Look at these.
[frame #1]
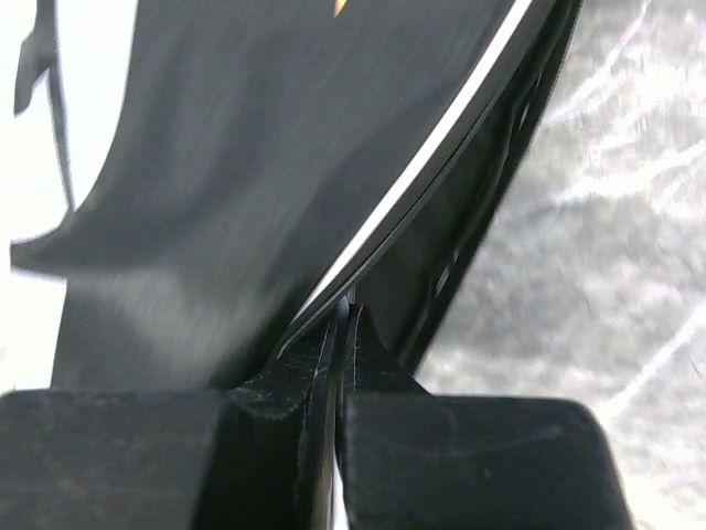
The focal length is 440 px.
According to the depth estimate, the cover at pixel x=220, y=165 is 20.8 cm from the camera.
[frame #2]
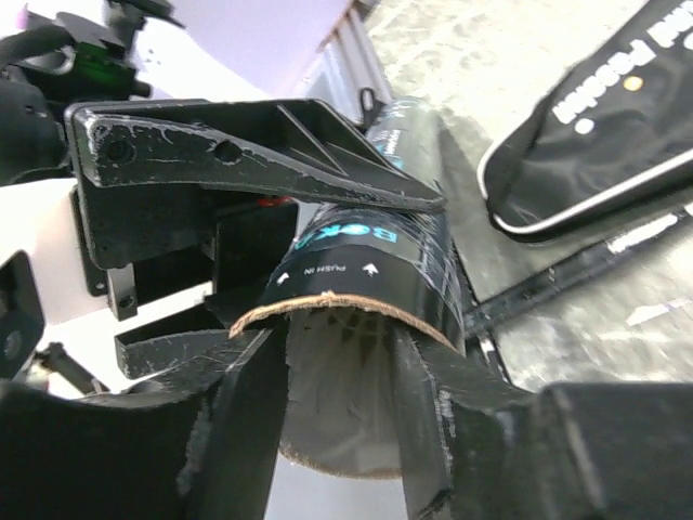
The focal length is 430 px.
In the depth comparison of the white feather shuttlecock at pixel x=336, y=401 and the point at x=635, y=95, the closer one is the white feather shuttlecock at pixel x=336, y=401.
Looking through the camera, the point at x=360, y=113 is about 56.5 cm away.
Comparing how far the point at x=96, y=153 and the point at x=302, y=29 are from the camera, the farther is the point at x=302, y=29.
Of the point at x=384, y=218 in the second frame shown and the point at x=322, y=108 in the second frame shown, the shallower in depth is the point at x=384, y=218 in the second frame shown.
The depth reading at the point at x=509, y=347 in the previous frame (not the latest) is 20.1 cm.
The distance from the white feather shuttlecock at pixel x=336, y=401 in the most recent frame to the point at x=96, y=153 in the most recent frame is 11.0 cm.
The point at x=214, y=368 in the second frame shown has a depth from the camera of 8.6 cm.
